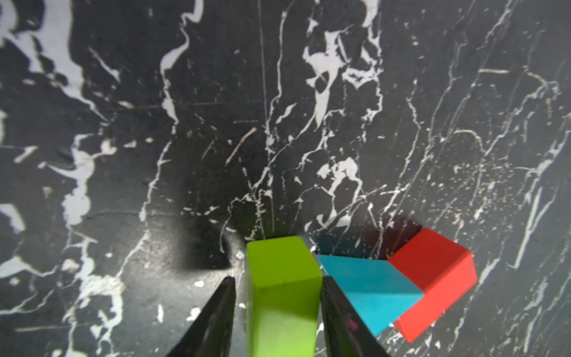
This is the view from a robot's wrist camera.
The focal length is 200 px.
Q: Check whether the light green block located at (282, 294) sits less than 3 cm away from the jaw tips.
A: yes
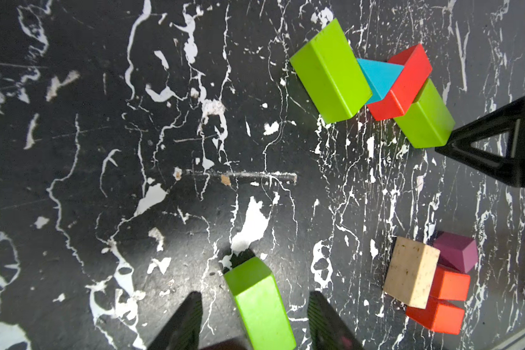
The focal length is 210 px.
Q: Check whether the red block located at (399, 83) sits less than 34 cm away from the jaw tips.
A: yes
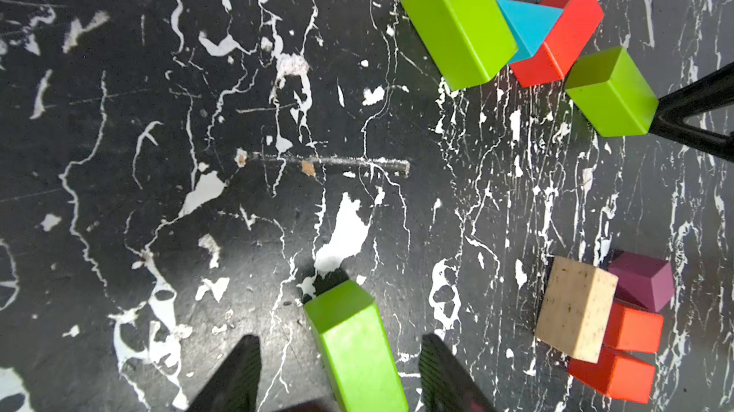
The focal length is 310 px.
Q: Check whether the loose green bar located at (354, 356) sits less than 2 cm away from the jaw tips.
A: no
